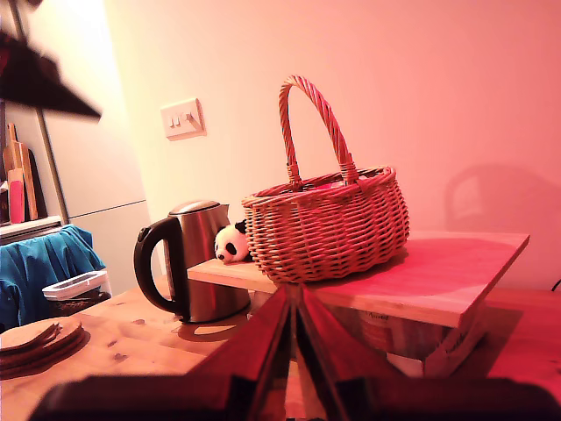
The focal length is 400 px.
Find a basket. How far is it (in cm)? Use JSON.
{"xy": [314, 230], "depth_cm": 46.8}
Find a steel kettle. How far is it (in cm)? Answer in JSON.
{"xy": [188, 231], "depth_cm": 73.7}
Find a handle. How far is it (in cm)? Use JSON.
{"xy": [166, 230], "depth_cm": 72.4}
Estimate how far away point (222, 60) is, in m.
0.917
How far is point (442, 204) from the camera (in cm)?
74.3
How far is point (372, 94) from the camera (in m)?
0.759
